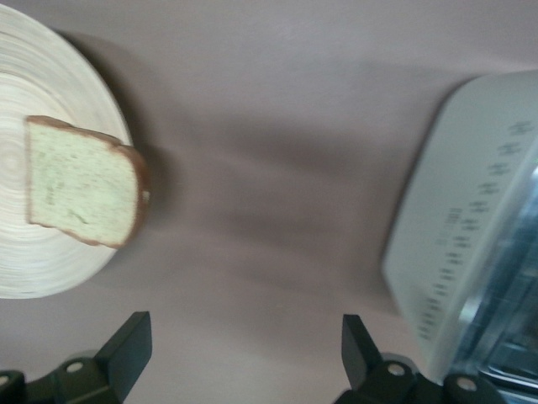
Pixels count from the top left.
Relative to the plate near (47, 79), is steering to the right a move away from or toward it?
away from

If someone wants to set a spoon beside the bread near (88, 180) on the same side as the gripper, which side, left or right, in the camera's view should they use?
right

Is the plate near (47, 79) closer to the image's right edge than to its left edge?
no

